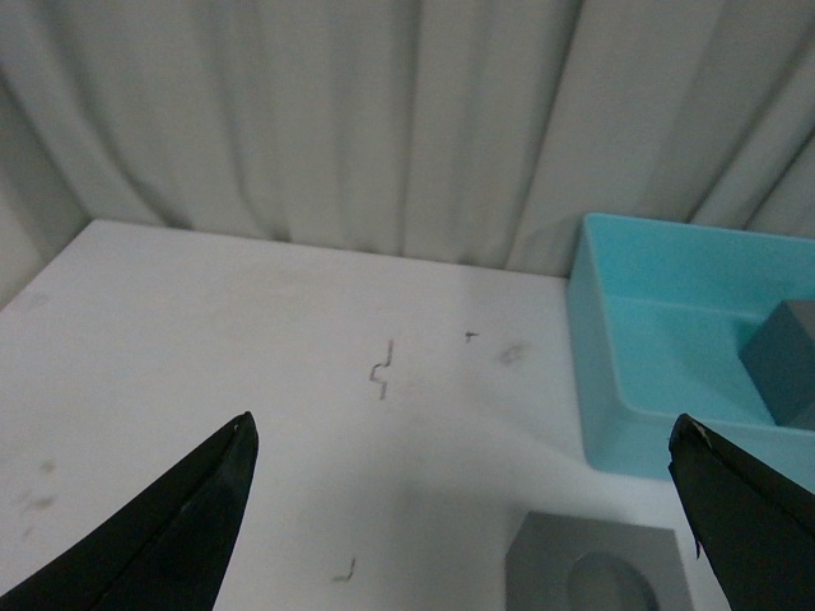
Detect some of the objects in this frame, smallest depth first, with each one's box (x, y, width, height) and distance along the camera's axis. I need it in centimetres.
gray block: [506, 513, 187, 98], 28.6 cm
white curtain: [0, 0, 815, 275], 44.8 cm
gray block: [740, 300, 75, 130], 44.9 cm

